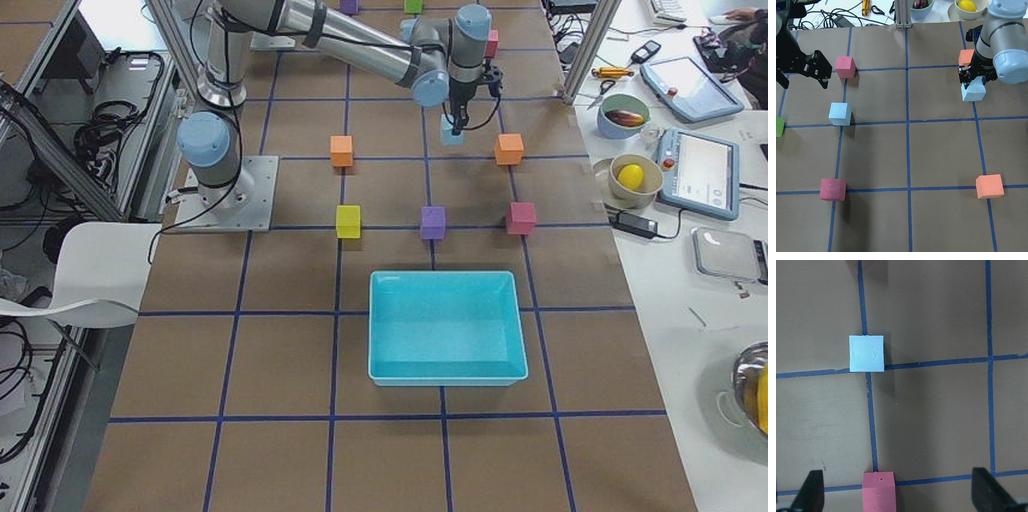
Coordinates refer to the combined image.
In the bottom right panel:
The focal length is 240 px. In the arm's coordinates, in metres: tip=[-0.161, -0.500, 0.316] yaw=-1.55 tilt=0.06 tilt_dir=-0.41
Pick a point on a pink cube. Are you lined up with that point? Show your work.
Pink cube: at (879, 491)
Where the gripper would land: (880, 406)
Offset right in the image: about -0.007 m
Offset up in the image: about -0.145 m
Image right, in the arm's axes = (cos(yaw), sin(yaw)) = (cos(-1.55), sin(-1.55)) = (0.021, -1.000)
Image up, in the arm's axes = (-sin(yaw), cos(yaw)) = (1.000, 0.021)
Move = offset right * image right + offset up * image up = -0.007 * (0.021, -1.000) + (-0.145) * (1.000, 0.021) = (-0.145, 0.004) m
New position = tip + move = (-0.161, -0.500) + (-0.145, 0.004) = (-0.306, -0.496) m
Distance to move = sqrt((-0.145)^2 + 0.004^2) = 0.145 m
Lined up (within 0.02 m)? 0.145 >= 0.02, so no
